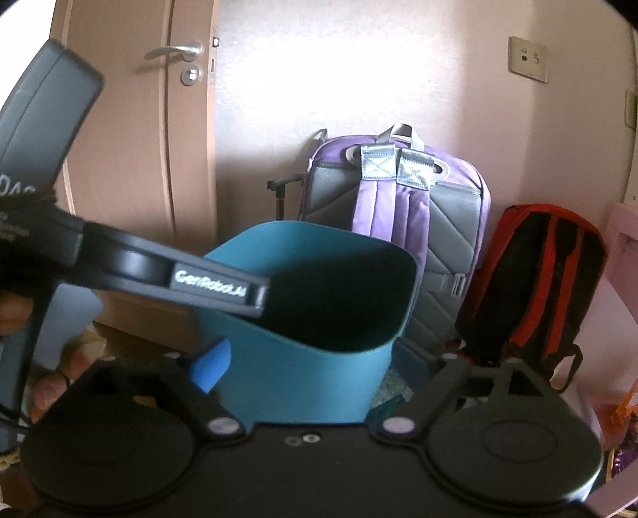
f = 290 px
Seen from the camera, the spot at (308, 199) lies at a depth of 46.7 centimeters.
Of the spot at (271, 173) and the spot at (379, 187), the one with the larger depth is the spot at (271, 173).
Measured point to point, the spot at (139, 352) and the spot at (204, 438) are 117.7 centimeters apart.
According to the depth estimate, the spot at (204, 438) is 5.3 centimeters from the camera.
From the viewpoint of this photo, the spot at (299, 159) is 66.2 centimeters away.
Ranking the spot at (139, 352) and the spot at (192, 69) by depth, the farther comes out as the spot at (139, 352).
